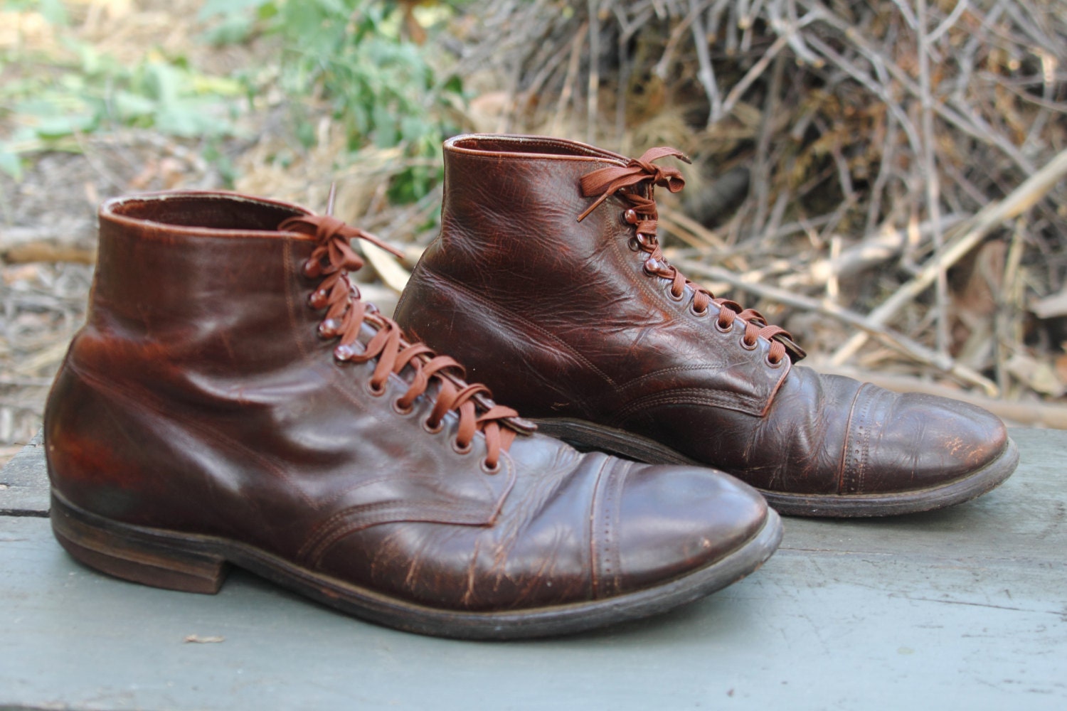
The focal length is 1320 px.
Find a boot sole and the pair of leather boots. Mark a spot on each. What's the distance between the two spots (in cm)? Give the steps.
Boot sole: pixel (360, 602), depth ≈ 53.7 cm
Pair of leather boots: pixel (426, 448), depth ≈ 54.5 cm
Offset across the image ≈ 6.7 cm
Depth offset = 54.5 − 53.7 = 0.8 cm
Total distance = √(offset across the image² + depth offset²) = √(6.7² + 0.8²) = 6.7 cm
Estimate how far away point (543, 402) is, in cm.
66.3
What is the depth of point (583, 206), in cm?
62.2
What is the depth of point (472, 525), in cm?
53.3
